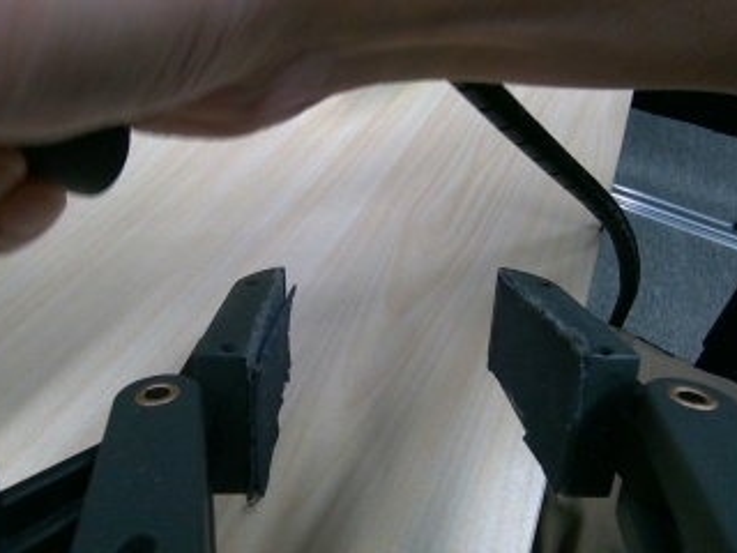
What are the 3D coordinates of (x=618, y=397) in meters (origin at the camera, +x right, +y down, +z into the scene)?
(0.036, 0.018, 0.074)

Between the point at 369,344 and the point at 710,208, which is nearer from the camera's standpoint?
the point at 369,344

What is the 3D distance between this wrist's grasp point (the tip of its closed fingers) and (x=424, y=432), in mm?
71

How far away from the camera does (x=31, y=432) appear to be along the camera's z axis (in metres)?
0.15

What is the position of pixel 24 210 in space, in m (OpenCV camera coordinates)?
(-0.067, -0.013, 0.094)

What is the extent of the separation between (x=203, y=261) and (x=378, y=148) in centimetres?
11.3

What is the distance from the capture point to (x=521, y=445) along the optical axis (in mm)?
168

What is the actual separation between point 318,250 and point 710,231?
4.177 ft

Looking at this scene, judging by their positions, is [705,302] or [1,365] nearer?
[1,365]

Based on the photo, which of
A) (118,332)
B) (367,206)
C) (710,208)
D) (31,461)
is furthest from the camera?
(710,208)

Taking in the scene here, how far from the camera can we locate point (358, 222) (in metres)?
0.23

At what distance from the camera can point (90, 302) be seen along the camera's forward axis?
187 mm

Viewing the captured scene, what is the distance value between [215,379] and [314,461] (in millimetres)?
96

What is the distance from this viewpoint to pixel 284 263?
209 millimetres

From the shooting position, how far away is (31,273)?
192mm

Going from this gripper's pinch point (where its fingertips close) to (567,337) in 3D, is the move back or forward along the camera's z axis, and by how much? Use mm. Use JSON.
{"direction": "back", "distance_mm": 36}

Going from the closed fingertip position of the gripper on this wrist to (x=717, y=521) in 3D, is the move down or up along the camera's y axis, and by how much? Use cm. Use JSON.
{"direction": "down", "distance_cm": 1.6}

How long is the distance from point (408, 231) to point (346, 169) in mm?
51

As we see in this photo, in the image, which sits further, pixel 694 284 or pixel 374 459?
pixel 694 284

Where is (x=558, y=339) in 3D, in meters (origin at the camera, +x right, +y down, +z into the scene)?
(0.030, 0.010, 0.080)

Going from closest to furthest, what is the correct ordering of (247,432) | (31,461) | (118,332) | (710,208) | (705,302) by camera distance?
(247,432), (31,461), (118,332), (705,302), (710,208)

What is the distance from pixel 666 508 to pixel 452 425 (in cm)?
11.1

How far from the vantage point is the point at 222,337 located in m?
0.08

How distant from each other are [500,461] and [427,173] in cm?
14.5

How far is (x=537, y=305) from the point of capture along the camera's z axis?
0.09 metres

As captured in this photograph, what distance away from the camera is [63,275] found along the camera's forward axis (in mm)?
193

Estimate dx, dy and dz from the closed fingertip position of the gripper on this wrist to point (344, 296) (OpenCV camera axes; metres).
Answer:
(-0.015, 0.000, 0.087)
